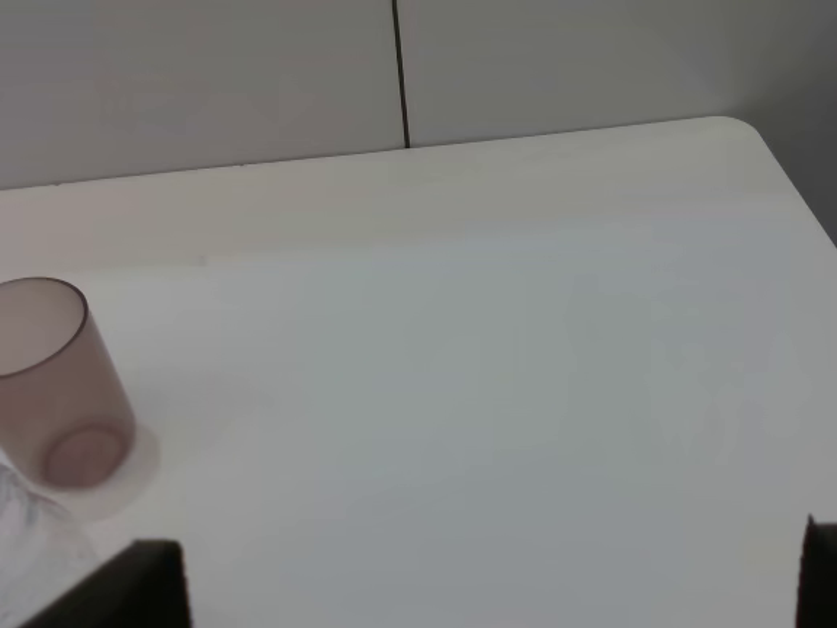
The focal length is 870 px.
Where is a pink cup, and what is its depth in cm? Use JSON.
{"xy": [58, 384], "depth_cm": 40.8}
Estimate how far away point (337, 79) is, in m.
0.63
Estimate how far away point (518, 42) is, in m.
0.63
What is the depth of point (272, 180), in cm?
64.8
